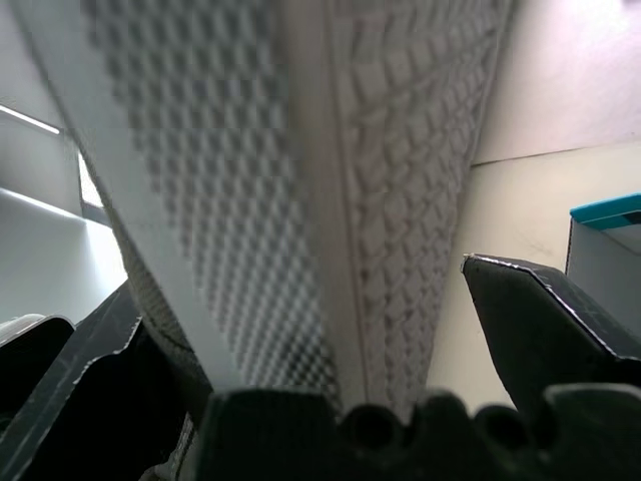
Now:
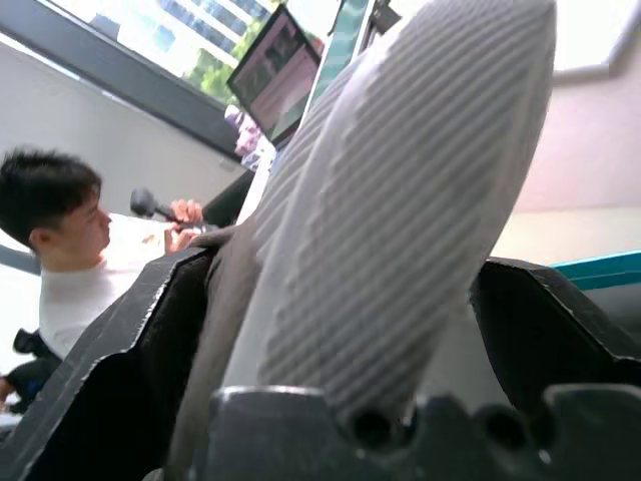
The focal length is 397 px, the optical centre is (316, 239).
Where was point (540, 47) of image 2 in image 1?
out of view
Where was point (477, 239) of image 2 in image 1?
moved
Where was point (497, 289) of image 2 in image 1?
on the gripper
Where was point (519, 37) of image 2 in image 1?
out of view
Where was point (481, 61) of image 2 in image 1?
out of view
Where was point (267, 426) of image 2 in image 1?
on the gripper
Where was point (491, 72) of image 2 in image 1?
out of view
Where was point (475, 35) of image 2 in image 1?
out of view
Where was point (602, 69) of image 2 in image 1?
out of view
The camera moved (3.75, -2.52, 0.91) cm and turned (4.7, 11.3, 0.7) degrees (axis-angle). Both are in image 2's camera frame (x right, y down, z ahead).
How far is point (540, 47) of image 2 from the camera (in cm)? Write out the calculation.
In image 1: out of view, so can't triangulate
Depth by eye ≈ 6.0 cm
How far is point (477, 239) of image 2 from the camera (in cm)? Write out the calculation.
In image 1: it moved, so can't triangulate
Depth by eye ≈ 5.7 cm
